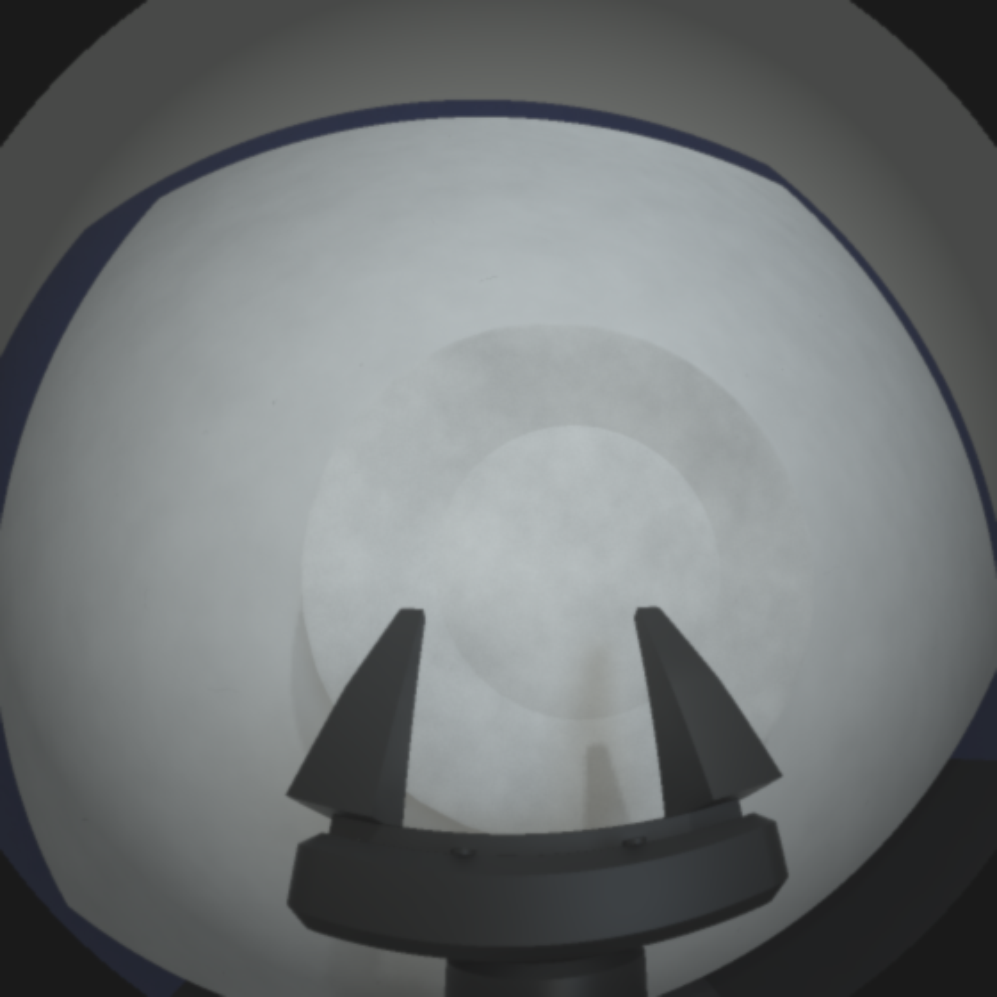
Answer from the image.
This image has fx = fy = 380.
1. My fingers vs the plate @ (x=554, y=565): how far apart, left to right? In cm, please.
1.2 cm to the right.
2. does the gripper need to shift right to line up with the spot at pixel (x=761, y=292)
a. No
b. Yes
b
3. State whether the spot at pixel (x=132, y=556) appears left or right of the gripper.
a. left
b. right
a
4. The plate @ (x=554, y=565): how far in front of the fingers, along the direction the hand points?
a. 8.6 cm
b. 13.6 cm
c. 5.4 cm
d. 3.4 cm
d
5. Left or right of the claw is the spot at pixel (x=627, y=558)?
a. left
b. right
b
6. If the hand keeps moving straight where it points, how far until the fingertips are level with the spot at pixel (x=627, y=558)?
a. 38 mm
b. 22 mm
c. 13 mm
a
